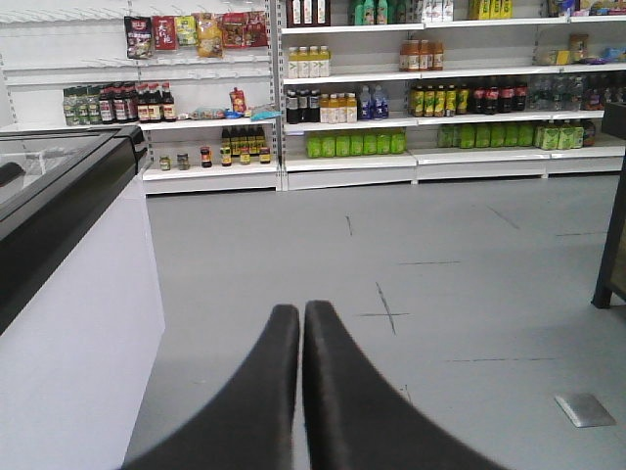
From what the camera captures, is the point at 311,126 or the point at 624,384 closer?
the point at 624,384

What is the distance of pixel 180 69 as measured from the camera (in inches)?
129.90

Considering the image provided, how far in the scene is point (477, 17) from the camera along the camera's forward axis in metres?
3.072

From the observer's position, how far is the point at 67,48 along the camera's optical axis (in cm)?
321.6

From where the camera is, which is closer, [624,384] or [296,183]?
[624,384]

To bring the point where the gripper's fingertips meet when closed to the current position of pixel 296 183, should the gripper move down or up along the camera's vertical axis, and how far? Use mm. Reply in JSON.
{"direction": "up", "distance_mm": 236}

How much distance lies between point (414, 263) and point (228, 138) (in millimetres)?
1714

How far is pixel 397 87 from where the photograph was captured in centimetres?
342.0

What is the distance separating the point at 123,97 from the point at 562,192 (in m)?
2.814

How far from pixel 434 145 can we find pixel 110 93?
7.426ft

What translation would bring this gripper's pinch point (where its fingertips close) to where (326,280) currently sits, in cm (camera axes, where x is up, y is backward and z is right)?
(-25.8, -198.5, 11.0)

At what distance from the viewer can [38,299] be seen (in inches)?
23.06

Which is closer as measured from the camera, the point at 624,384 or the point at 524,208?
the point at 624,384

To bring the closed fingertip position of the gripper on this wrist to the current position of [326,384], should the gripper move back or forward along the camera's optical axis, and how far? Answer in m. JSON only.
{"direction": "back", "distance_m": 0.039}

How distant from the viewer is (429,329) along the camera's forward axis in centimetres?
174.7

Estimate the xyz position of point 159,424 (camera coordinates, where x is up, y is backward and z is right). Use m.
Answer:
(-0.576, -1.338, -0.386)

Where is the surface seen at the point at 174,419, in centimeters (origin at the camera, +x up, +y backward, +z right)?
(-57.0, -135.7, -35.1)

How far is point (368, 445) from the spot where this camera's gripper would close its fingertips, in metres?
0.058

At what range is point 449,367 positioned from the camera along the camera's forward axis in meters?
1.522

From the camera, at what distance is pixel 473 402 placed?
138.1 centimetres

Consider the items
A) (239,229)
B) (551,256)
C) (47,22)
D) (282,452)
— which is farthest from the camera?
(47,22)

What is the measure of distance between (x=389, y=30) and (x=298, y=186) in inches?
48.04

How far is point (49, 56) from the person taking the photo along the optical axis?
3225 mm

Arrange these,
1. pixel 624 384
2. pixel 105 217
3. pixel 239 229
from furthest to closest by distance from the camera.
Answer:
pixel 239 229
pixel 624 384
pixel 105 217

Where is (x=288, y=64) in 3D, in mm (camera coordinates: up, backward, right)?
(990, -3196, -85)

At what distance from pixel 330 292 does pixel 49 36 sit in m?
2.584

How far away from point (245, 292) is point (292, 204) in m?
1.057
